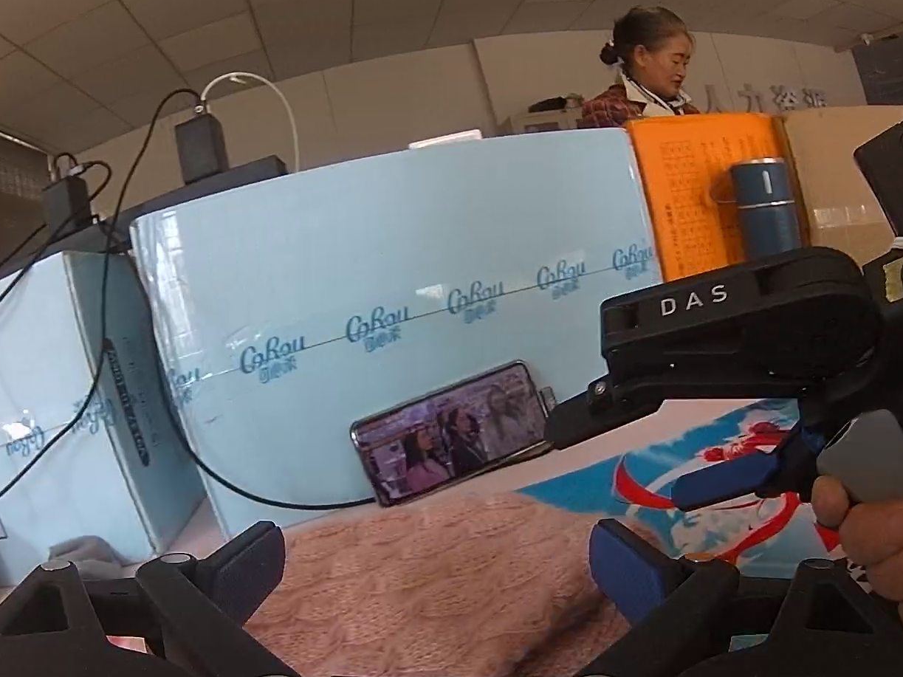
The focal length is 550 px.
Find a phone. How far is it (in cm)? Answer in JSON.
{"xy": [464, 430], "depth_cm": 45.3}
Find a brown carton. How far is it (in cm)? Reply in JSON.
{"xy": [845, 217], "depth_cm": 47.8}
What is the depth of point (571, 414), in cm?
19.4
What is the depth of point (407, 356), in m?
0.447
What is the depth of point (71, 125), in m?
2.906
